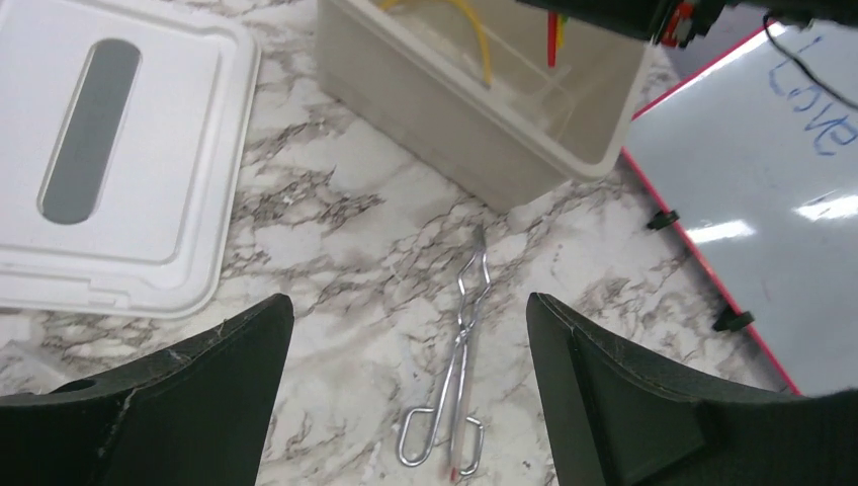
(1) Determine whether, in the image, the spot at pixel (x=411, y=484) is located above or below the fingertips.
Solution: The spot at pixel (x=411, y=484) appears below the fingertips in the image.
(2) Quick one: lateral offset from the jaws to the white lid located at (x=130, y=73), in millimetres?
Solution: 248 millimetres left to line up with the white lid located at (x=130, y=73).
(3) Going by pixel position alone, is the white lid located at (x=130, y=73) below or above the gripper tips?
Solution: The white lid located at (x=130, y=73) appears above the gripper tips in the photo.
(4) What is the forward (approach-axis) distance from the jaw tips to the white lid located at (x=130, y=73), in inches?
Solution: Around 10.7 inches to go.
